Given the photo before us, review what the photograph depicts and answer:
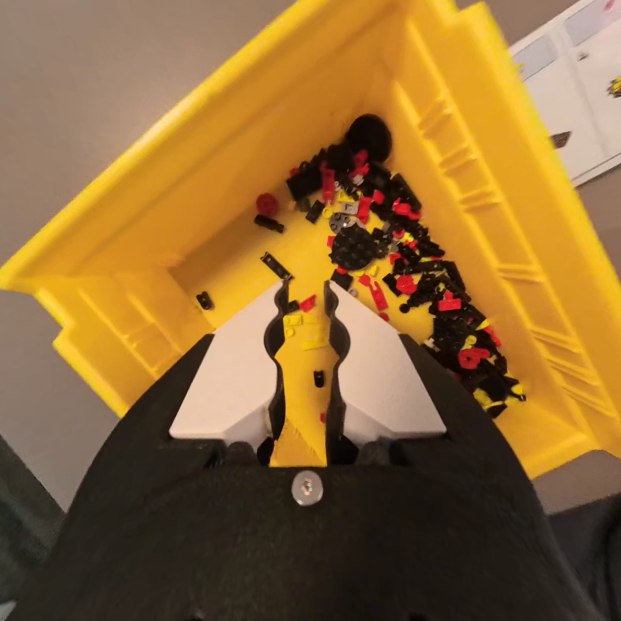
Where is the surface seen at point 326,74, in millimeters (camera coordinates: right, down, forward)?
(8, -111, 123)

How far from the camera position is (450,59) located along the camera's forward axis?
0.10 m

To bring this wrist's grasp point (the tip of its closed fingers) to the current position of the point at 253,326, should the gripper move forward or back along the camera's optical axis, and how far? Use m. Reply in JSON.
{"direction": "back", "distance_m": 0.054}

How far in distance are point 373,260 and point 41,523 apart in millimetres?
2006

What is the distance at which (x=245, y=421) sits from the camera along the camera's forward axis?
0.217 ft

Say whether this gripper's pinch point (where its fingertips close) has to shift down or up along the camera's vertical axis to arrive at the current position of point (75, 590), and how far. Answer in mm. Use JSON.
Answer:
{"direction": "down", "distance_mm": 57}

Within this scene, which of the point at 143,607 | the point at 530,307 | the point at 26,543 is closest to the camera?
the point at 143,607

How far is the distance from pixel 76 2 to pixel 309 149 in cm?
18.3

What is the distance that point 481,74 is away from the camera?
97 mm

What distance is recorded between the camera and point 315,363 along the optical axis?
0.22 m

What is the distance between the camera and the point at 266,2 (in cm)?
17.2

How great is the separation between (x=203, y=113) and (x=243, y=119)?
0.02m

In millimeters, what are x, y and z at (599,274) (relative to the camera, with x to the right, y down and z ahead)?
(118, -15, 106)

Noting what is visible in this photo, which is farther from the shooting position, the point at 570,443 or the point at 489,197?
the point at 570,443

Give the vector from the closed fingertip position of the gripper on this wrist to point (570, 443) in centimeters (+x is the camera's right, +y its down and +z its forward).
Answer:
(18.0, 10.8, 2.9)

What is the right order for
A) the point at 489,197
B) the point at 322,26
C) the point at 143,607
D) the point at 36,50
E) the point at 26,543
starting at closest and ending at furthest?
the point at 143,607, the point at 322,26, the point at 489,197, the point at 36,50, the point at 26,543

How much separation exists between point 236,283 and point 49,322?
166 mm

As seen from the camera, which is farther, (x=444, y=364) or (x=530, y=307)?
(x=444, y=364)

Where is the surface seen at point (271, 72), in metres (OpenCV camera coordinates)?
(-0.015, -0.094, 0.102)

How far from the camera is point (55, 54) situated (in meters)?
0.18

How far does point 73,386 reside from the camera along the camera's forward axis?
23.3 centimetres

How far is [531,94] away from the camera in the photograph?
6.85 inches

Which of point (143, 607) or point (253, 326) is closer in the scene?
point (143, 607)

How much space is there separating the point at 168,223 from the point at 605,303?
0.710ft

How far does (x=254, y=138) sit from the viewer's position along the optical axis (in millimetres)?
131

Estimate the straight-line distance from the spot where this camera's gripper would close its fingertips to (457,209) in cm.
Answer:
9.6

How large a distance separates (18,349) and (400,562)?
0.33 meters
